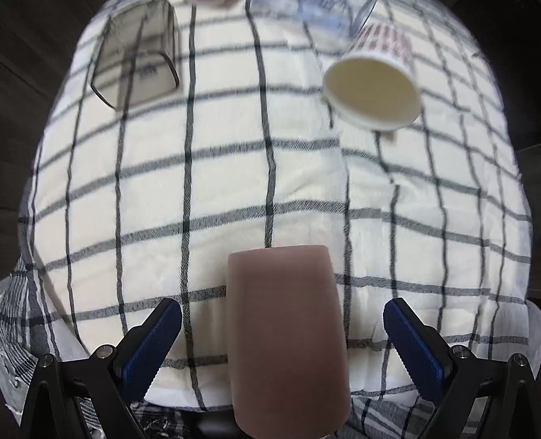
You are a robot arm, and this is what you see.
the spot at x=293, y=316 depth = 11.2 cm
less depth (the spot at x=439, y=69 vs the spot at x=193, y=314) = the spot at x=193, y=314
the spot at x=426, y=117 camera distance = 19.2 cm
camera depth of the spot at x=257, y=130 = 18.1 cm
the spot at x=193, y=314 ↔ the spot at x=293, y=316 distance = 9.0 cm
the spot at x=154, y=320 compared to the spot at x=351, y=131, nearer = the spot at x=154, y=320
